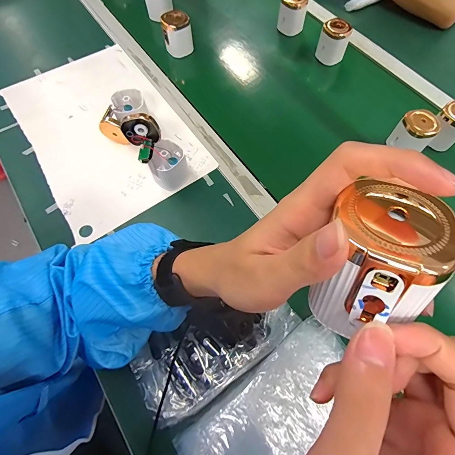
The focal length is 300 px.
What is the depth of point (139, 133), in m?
0.452
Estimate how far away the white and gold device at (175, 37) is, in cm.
64.8
